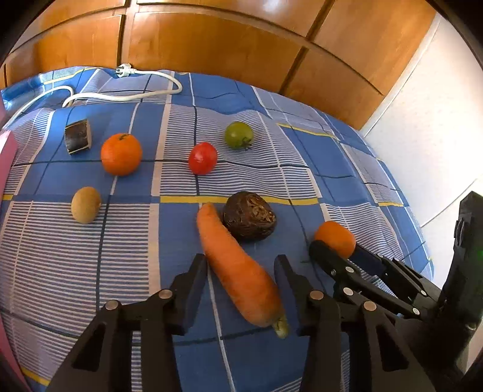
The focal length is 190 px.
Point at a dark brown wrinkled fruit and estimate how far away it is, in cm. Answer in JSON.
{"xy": [250, 216], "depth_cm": 13.3}
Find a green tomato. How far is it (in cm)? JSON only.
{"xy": [238, 135], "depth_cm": 18.5}
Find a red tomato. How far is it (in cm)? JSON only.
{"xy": [203, 158], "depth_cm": 15.0}
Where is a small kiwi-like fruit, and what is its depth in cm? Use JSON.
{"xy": [86, 204], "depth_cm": 9.6}
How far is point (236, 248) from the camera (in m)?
0.116
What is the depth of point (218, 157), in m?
0.184
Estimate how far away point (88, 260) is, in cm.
9.2
